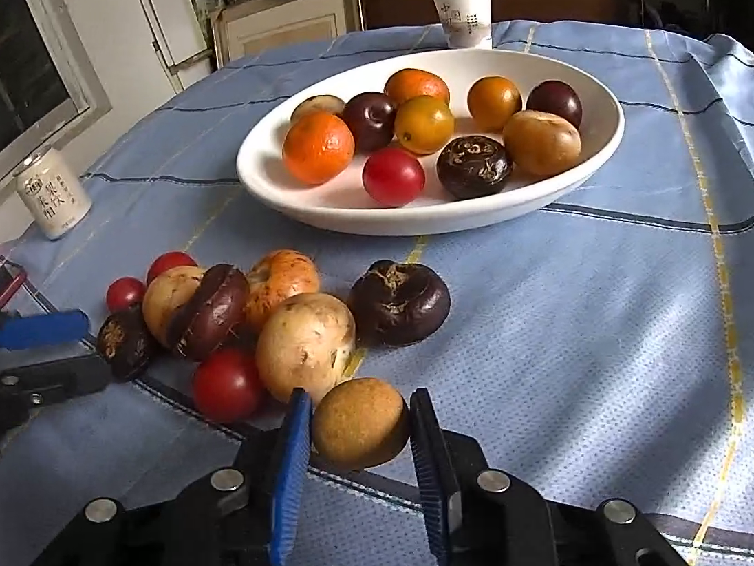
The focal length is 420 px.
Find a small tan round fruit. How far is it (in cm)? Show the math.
Pixel: (360, 422)
Opposite edges: (360, 377), (360, 471)
Size in the image = 471 - 377 = 94 px
Actual size ≈ 2.7 cm
Depth = focal length × actual size / size in the image = 420 × 2.7 / 94 = 12.1 cm
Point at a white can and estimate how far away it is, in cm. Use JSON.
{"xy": [51, 195], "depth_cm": 33.6}
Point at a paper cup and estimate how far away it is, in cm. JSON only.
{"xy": [461, 14], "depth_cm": 39.2}
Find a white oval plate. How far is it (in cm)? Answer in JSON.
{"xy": [587, 173], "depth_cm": 17.0}
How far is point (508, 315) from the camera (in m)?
0.171
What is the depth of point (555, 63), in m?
0.272
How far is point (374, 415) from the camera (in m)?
0.112
